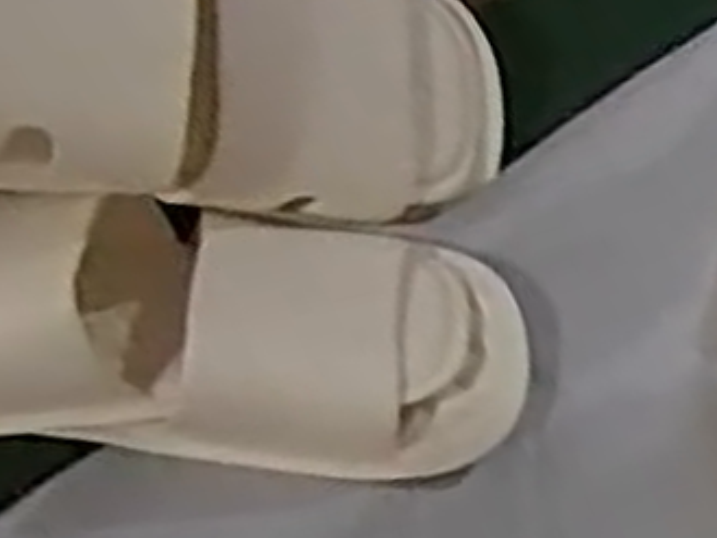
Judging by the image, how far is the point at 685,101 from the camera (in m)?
0.693

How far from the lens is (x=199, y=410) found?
1.972ft

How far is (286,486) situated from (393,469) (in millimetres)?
38

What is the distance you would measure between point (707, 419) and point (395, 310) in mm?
119

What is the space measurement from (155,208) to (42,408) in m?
0.095

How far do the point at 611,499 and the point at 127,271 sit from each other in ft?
0.631

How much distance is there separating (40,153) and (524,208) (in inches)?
7.87

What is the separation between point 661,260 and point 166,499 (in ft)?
0.697

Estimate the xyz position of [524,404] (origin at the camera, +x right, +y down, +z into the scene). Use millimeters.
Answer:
(59, 48, 605)

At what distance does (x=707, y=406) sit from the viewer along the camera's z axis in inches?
23.92

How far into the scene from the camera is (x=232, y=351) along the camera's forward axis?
605 millimetres

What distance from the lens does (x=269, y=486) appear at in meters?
0.604

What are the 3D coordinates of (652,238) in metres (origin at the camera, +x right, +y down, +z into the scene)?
(0.117, -0.012, 0.670)

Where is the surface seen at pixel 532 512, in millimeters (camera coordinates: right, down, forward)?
(60, 84, 588)

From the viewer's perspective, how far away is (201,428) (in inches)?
23.73

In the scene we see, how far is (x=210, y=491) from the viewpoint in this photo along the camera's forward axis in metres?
0.605

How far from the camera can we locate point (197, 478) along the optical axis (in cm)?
60.6

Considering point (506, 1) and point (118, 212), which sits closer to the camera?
point (118, 212)

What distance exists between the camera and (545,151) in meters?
0.680
